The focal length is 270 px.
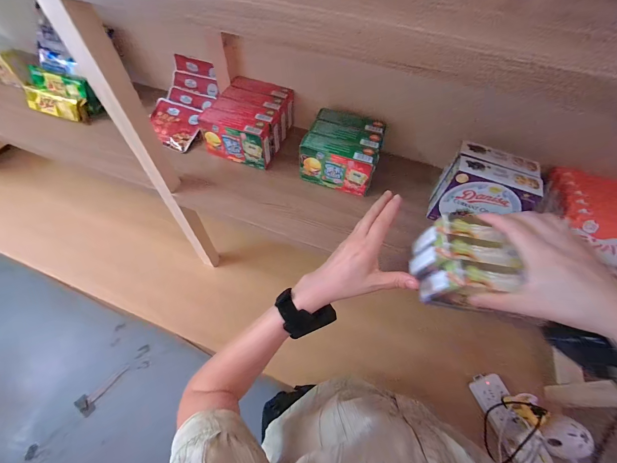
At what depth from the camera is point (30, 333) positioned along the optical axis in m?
1.437

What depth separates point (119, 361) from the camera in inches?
55.19

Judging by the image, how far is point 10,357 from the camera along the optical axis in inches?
55.87

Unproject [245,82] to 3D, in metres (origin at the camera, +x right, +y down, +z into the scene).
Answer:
(-0.142, -0.333, 0.611)

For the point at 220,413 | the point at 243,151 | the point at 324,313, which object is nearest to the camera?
the point at 220,413

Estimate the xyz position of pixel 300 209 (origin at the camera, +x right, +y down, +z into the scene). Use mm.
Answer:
(-17, -44, 539)

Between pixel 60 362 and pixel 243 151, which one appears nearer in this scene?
pixel 243 151

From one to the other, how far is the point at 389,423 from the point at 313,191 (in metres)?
0.401

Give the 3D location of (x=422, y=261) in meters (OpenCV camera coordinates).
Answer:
(0.140, 0.037, 0.334)

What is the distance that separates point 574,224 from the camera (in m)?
0.479

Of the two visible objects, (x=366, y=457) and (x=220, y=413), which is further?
(x=220, y=413)

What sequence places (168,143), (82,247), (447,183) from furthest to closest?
(82,247)
(168,143)
(447,183)

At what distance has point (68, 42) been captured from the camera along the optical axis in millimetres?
324

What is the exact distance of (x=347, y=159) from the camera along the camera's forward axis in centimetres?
48.7

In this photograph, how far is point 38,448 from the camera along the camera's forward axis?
113.3cm

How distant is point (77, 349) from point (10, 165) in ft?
3.128

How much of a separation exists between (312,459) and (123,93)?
1.616 ft

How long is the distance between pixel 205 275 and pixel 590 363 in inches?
30.88

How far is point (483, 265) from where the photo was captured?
0.288 metres

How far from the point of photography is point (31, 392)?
1.401 m

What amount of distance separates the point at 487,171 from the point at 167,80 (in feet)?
2.519

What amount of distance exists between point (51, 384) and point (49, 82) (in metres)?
1.552

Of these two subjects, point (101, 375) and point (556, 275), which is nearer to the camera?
point (556, 275)
